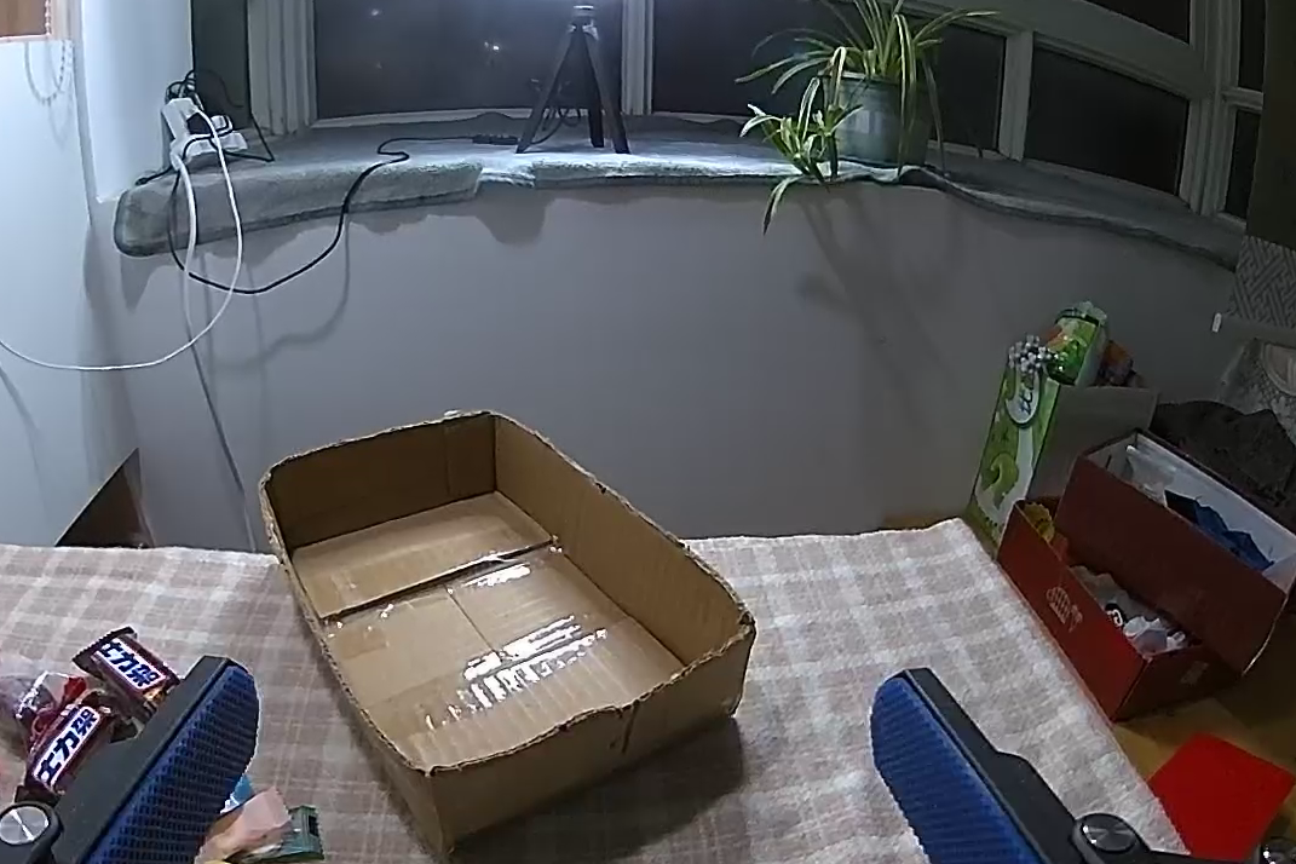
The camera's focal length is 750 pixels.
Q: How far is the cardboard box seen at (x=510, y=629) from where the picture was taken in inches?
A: 15.4 inches.
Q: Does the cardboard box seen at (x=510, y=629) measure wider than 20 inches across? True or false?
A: False.
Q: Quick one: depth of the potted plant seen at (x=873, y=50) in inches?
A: 25.5 inches.
